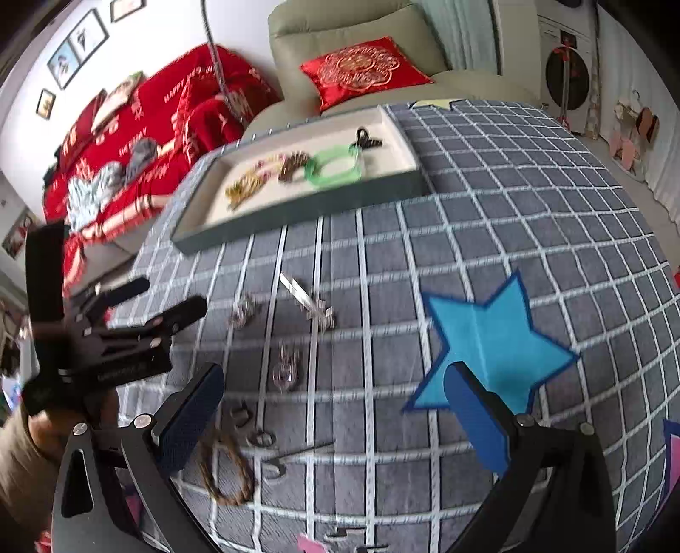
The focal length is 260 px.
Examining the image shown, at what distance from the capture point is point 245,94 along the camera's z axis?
3.161ft

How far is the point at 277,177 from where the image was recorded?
1.056 feet

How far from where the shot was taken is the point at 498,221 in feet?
0.647

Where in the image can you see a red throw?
(140,128)

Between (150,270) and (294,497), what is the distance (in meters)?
0.347

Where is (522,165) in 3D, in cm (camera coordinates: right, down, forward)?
(22.9, -15.2, 22.8)

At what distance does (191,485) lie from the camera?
5.69 inches

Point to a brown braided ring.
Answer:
(225, 464)

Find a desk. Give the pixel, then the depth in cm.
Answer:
(531, 221), 18.6 cm

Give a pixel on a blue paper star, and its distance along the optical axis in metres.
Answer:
(489, 340), 0.151 metres

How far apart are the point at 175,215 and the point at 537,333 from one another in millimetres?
494

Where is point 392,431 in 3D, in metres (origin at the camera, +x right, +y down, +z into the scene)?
(0.037, 0.086, 0.141)

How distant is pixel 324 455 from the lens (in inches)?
5.62

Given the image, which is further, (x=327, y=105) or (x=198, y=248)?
(x=327, y=105)

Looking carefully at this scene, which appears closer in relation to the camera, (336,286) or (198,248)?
(336,286)

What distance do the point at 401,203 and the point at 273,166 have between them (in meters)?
0.211

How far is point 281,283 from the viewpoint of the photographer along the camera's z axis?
22.7 cm

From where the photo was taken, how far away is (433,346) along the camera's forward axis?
0.162 metres

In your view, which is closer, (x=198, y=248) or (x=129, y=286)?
(x=129, y=286)

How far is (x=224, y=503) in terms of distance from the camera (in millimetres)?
131

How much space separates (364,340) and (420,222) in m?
0.119

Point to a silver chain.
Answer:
(310, 304)
